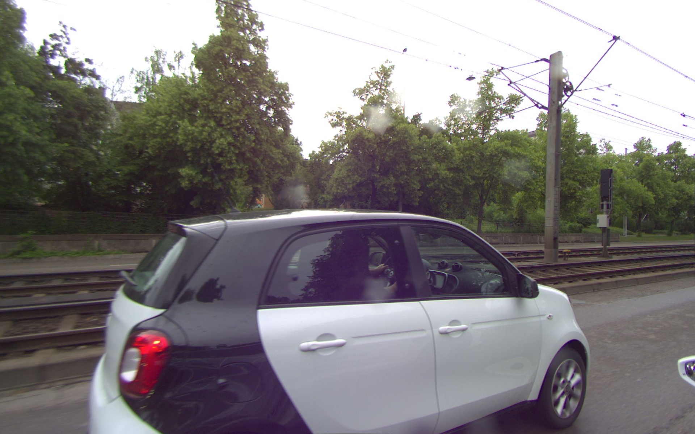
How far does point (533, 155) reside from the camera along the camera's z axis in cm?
2659

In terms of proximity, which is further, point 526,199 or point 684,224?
point 684,224

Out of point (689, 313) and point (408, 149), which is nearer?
point (689, 313)

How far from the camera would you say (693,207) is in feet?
150

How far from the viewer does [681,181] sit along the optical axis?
145 ft

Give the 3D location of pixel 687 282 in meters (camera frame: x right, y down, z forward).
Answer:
(8.17, 1.47, 8.62)

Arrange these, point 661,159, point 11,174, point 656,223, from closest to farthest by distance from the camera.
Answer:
1. point 11,174
2. point 661,159
3. point 656,223

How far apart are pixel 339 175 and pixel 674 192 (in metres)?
41.0

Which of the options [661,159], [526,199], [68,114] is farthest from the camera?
[661,159]

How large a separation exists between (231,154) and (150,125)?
4496mm

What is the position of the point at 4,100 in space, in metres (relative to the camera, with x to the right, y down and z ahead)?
(-13.17, -4.38, 13.58)

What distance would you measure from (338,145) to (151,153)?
36.6 feet

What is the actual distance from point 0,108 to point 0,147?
1.63m

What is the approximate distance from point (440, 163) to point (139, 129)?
19714 millimetres

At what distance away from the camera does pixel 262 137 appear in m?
18.9

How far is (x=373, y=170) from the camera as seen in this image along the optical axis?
72.5 ft

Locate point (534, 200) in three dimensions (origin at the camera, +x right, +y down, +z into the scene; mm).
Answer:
(19262, -1967, 37205)

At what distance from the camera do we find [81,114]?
63.5ft

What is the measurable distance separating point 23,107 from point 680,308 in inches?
893

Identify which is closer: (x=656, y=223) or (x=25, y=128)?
(x=25, y=128)

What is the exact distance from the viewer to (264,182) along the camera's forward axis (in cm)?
2270

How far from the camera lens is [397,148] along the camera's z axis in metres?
24.7

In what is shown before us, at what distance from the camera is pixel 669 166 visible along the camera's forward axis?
45.9 metres
